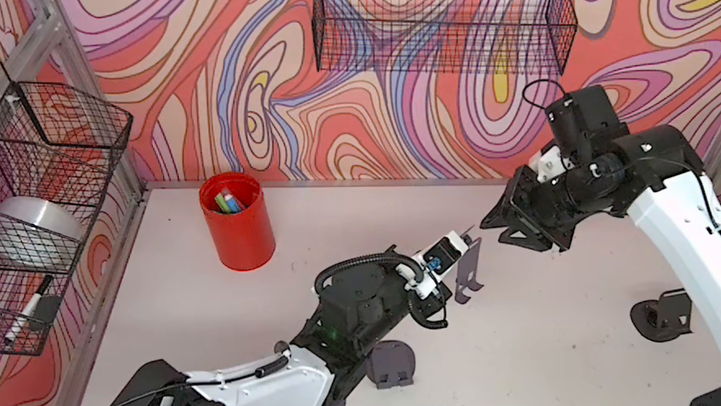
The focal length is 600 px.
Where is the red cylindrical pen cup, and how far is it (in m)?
(234, 206), 1.048 m
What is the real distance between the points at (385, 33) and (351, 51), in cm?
6.9
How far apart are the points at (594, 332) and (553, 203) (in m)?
0.428
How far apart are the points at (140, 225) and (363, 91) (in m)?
0.504
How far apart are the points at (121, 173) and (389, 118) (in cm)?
54.9
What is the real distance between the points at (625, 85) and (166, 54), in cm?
82.8
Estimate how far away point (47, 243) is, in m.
0.726
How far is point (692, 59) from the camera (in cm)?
105.7
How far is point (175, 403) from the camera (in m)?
0.510
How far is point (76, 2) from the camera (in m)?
0.957
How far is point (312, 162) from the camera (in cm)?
122.8
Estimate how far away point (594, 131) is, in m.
0.616
